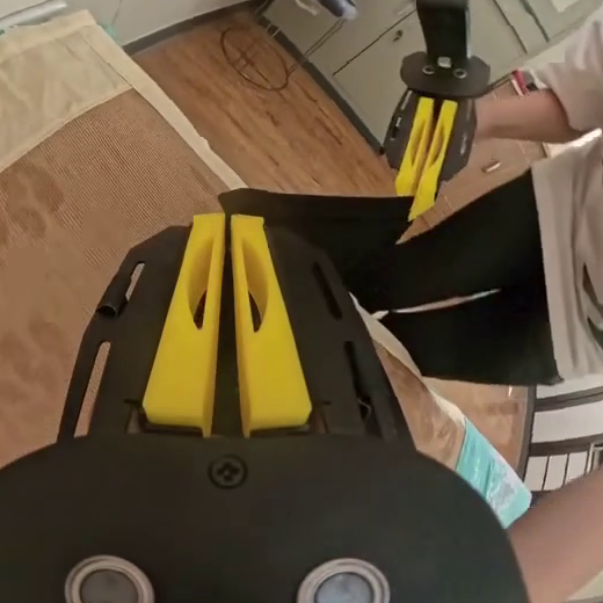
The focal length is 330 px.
The camera depth at point column 165, row 400 is 66 mm.
By my estimate, point column 253, row 514 is 50 mm from the camera.
The depth of point column 165, row 396 is 67 mm.
The distance between the lens and point column 427, row 479 is 58 mm.
From where the picture was taken, point column 44, row 457 is about 47 mm away.
Point column 78, row 452 has a depth from the camera of 49 mm.
From point column 84, row 499 to point column 78, row 452 it is 9 mm.
Along the camera's viewing axis, point column 84, row 499 is 44 mm out.
